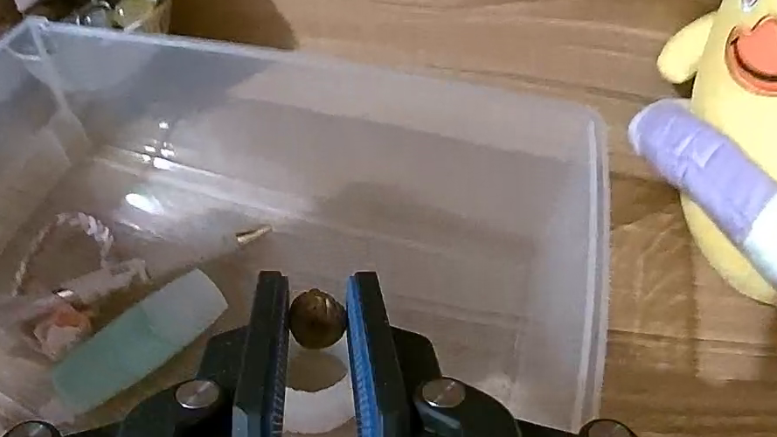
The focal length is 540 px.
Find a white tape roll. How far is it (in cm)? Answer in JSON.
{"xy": [315, 399], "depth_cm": 14.5}
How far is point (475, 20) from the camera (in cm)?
28.4
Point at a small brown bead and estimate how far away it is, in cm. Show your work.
Pixel: (317, 319)
Opposite edges: (317, 288), (317, 350)
Apparent size = 350 - 288 = 62 px
Real size ≈ 1.5 cm
Depth = focal length · real size / apparent size = 540 · 1.5 / 62 = 13.1 cm
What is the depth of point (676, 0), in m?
0.230
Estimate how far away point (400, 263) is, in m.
0.214
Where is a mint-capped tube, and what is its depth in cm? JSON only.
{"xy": [137, 343], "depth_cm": 17.7}
